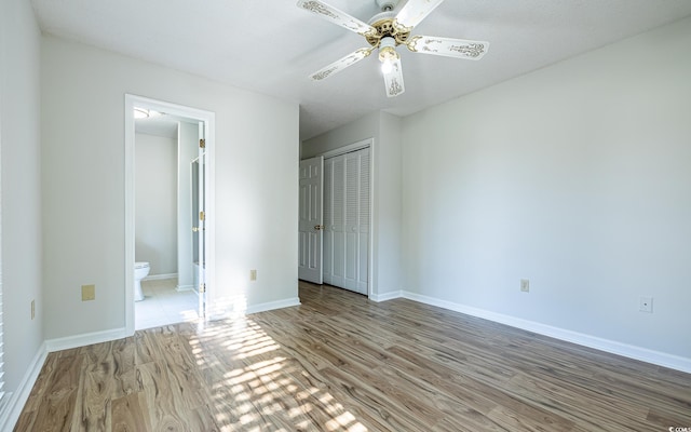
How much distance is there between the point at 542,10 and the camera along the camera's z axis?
6.90ft

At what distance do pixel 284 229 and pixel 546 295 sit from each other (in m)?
2.72

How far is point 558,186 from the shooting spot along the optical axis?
2818mm

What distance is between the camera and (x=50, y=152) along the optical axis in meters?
2.43

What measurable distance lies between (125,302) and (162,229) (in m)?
2.98

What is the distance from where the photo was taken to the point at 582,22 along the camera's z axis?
2232mm

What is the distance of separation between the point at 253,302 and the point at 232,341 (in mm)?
821

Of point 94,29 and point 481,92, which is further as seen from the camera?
point 481,92

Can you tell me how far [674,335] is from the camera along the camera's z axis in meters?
2.25

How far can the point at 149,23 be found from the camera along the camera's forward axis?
227 centimetres

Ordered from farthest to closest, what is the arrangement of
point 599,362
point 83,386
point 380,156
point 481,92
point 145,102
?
point 380,156, point 481,92, point 145,102, point 599,362, point 83,386

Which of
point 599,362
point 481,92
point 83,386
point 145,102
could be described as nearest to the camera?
point 83,386

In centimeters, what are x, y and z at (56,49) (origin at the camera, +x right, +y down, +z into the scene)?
(-222, -128, 246)

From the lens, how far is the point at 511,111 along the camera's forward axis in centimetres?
316

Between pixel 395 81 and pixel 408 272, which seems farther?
pixel 408 272

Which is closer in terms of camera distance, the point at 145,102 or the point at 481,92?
the point at 145,102

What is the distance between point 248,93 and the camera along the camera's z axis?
344cm

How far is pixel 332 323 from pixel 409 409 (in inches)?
58.4

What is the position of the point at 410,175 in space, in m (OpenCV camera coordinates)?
(0.85, -0.53, 4.16)

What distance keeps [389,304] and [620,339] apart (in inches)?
83.8

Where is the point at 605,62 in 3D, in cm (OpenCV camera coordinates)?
(207, -123, 256)

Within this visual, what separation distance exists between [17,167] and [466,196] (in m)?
3.62

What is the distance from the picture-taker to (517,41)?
2.48m
